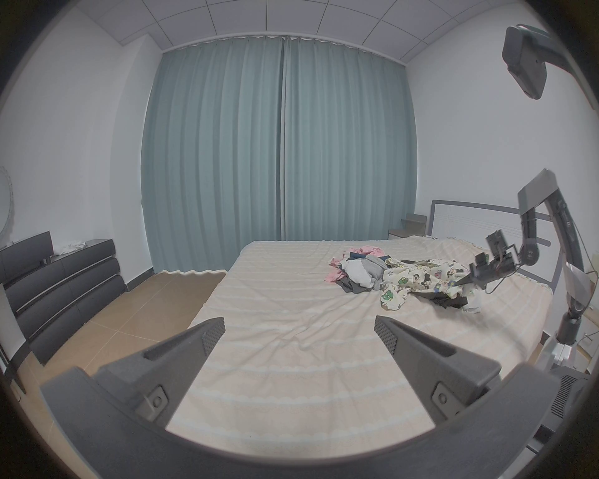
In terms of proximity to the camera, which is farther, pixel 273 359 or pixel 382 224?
pixel 382 224

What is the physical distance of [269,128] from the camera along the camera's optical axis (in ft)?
4.610

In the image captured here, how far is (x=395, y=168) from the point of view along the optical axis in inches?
65.77

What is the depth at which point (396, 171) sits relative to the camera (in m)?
1.681

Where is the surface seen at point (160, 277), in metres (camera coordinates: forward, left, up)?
(1.510, 1.620, -0.451)

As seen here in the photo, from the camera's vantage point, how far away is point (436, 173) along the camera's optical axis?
4.607 feet

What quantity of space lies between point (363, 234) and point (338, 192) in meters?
0.565

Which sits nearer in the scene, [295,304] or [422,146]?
[295,304]

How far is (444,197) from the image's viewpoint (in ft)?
4.424

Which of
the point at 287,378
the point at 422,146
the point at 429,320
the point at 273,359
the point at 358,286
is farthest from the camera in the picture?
the point at 422,146

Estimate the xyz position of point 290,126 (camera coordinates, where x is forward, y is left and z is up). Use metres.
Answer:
(1.424, 0.079, 1.139)

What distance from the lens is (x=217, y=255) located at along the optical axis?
1.682 metres

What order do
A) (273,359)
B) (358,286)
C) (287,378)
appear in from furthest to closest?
(358,286), (273,359), (287,378)

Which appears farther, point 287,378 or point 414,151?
point 414,151

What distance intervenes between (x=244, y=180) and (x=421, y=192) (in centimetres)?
207.9

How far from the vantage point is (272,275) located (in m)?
0.796

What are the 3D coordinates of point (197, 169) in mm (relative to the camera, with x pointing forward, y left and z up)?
(1414, 1032, 715)

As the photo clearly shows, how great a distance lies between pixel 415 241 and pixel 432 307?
3.593 feet

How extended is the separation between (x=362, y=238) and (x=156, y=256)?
8.178ft

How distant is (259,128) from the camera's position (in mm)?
1391

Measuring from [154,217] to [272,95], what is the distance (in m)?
1.826

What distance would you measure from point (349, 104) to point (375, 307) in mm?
1996

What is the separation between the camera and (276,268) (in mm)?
874
